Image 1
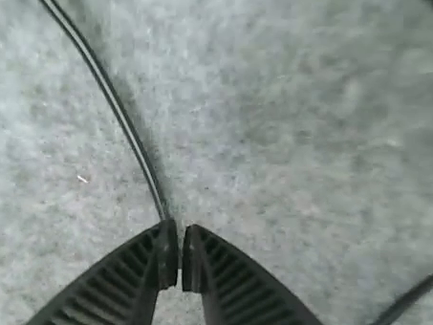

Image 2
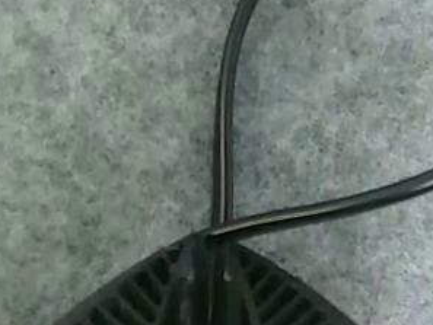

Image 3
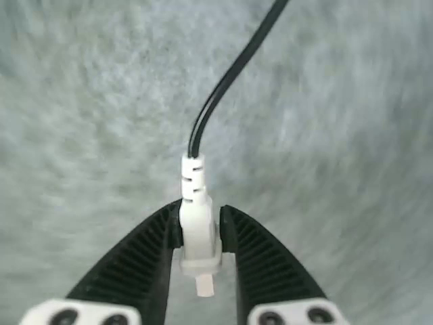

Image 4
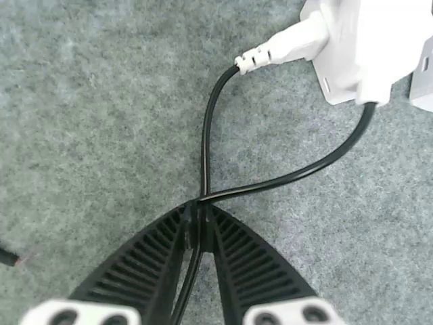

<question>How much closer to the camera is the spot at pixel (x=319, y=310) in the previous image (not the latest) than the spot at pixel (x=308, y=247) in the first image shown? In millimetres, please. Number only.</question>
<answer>96</answer>
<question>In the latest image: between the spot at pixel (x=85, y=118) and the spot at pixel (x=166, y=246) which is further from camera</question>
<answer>spot at pixel (x=85, y=118)</answer>
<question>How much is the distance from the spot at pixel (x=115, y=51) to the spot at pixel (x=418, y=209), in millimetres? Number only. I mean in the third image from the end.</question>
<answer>73</answer>
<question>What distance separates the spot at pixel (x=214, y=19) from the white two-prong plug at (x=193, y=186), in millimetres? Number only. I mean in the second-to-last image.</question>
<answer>63</answer>
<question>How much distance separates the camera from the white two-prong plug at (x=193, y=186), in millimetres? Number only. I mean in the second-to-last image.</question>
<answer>113</answer>
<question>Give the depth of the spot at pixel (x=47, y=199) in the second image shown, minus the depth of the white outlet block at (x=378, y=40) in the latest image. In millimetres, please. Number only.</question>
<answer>33</answer>
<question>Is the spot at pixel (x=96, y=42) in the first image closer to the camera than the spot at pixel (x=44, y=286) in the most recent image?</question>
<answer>no</answer>
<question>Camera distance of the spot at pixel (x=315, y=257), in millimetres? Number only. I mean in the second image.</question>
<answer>140</answer>
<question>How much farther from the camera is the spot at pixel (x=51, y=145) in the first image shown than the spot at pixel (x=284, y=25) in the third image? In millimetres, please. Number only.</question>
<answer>41</answer>
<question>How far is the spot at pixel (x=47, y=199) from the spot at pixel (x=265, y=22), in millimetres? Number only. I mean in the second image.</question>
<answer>58</answer>
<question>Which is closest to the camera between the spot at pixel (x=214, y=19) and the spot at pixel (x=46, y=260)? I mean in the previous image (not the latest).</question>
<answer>spot at pixel (x=214, y=19)</answer>
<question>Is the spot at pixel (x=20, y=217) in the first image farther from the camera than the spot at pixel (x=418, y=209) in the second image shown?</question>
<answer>yes</answer>
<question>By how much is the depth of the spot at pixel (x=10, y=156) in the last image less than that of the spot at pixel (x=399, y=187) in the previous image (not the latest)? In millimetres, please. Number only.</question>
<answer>20</answer>
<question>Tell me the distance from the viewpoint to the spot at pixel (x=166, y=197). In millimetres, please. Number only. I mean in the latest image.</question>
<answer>134</answer>
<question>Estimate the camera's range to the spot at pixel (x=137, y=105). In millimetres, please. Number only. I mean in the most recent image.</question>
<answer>135</answer>
